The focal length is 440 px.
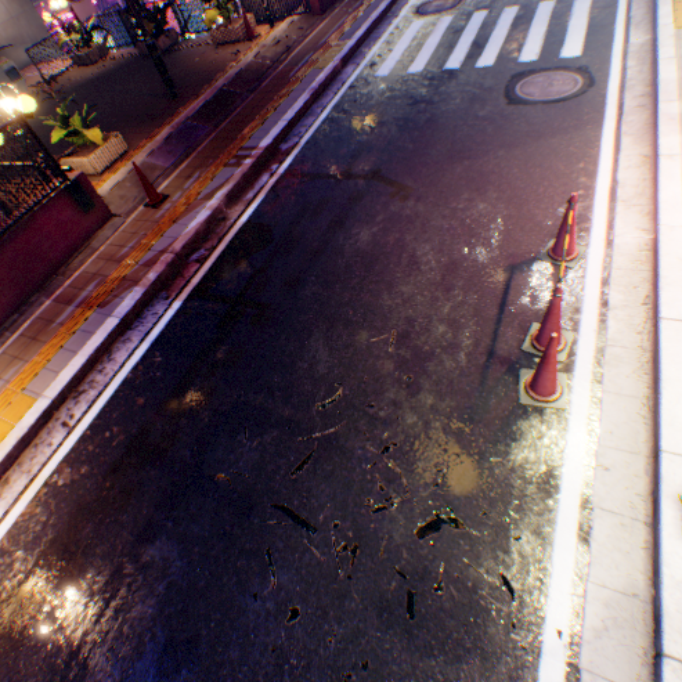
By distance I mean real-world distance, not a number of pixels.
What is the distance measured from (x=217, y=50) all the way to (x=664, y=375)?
559 inches

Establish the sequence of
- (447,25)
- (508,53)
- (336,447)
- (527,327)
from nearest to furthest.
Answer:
(336,447) < (527,327) < (508,53) < (447,25)

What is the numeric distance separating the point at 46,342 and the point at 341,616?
5.40m

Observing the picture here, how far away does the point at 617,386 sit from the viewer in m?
4.34

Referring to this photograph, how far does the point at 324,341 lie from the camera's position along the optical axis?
5.37 meters

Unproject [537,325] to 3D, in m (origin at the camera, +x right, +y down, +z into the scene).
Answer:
(2.05, -0.18, 4.89)

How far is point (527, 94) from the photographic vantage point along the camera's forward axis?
7846 millimetres

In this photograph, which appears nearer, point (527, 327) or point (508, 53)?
point (527, 327)

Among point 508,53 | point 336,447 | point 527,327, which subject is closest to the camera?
point 336,447

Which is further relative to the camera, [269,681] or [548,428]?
[548,428]

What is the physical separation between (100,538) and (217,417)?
64.0 inches

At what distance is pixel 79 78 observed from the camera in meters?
14.6

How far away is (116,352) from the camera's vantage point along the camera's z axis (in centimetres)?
598

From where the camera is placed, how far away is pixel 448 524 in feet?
12.8

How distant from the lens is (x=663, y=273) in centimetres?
474

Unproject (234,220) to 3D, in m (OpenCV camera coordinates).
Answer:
(-1.87, -2.10, 7.39)

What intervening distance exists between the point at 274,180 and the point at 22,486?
605 centimetres

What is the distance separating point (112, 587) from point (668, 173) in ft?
25.0

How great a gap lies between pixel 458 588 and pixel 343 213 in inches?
202

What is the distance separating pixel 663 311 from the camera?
14.7 feet

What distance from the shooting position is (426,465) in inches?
167

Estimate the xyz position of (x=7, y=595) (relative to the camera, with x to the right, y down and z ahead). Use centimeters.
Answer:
(-326, 246, 424)

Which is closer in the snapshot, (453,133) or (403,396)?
(403,396)
